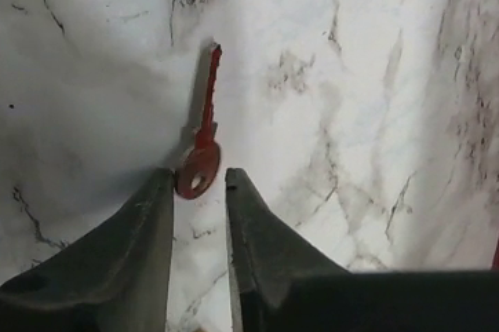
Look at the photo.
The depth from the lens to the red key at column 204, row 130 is 15.1 centimetres.
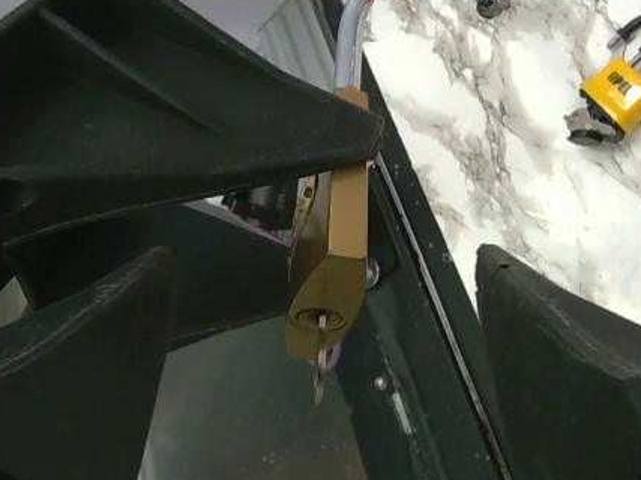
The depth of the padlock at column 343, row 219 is 13.0 centimetres.
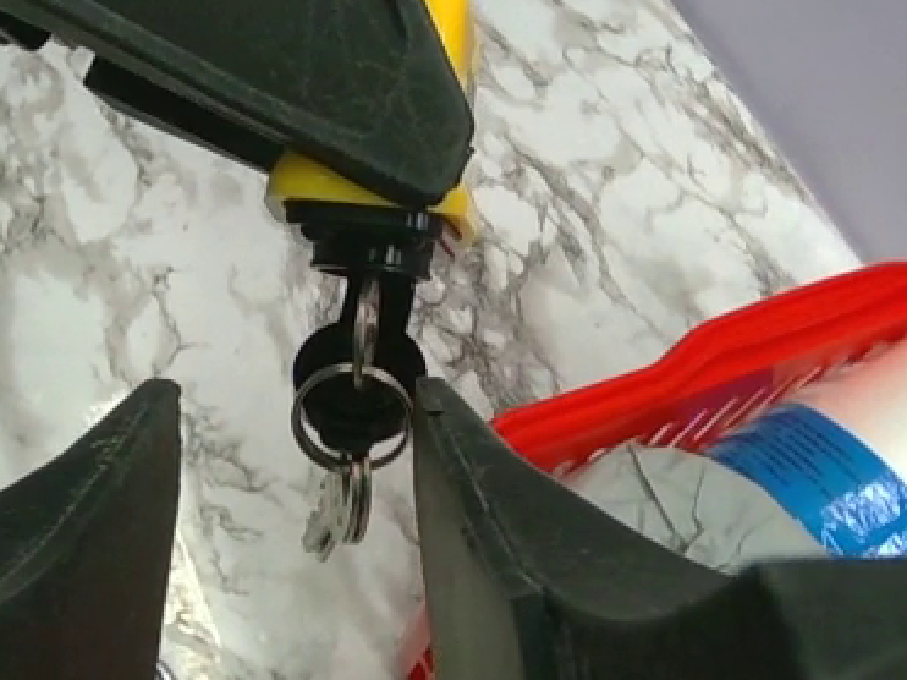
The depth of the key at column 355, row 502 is 15.3 centimetres.
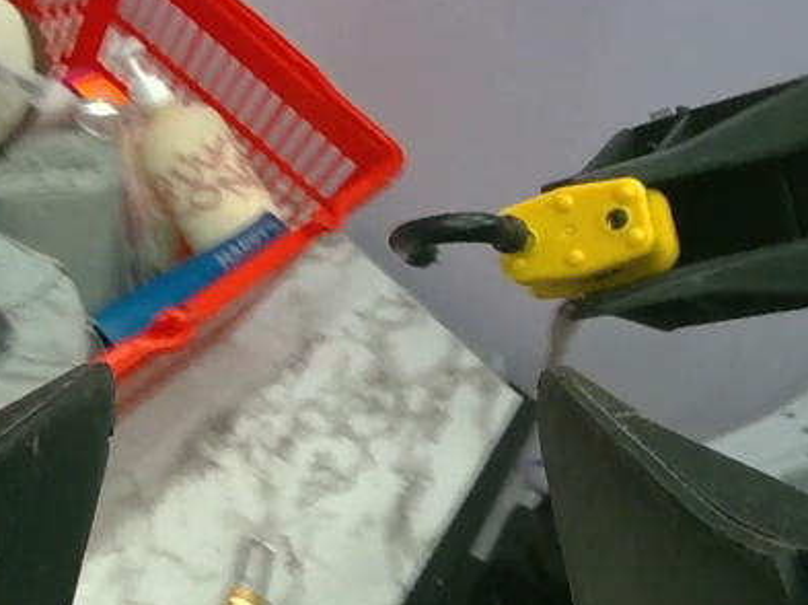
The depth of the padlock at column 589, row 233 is 23.0 centimetres.
